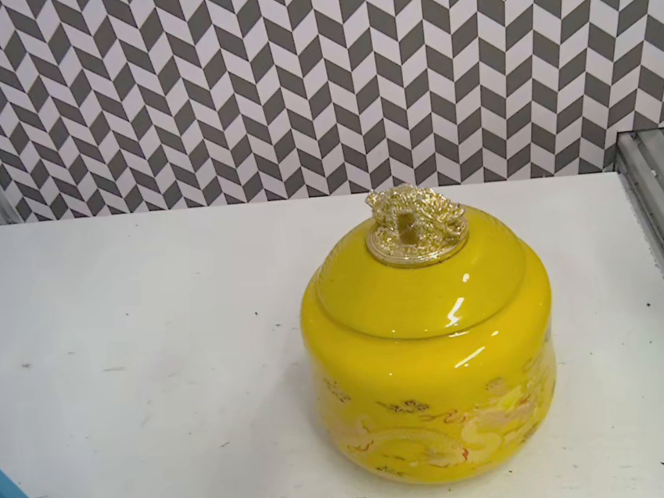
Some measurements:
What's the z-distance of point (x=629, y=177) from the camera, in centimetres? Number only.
45
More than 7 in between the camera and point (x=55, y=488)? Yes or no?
Yes
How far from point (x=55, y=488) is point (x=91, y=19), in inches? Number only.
17
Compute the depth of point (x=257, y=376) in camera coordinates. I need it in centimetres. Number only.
35
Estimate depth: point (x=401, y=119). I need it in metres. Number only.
0.57
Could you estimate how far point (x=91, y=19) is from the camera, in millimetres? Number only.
569
